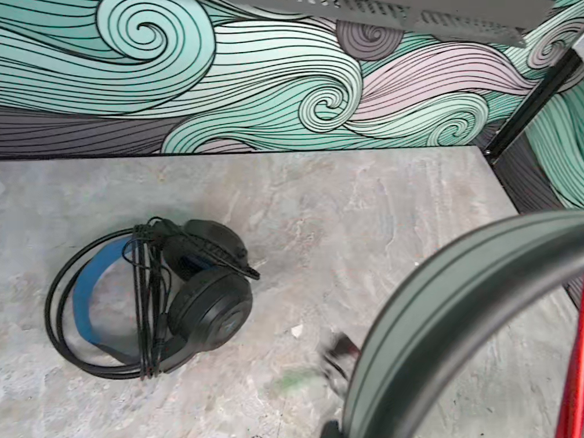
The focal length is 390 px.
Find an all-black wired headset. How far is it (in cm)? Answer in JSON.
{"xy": [185, 324], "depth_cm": 43.0}
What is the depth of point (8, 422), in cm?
39.7
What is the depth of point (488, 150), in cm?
98.3
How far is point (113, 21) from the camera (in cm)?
47.7
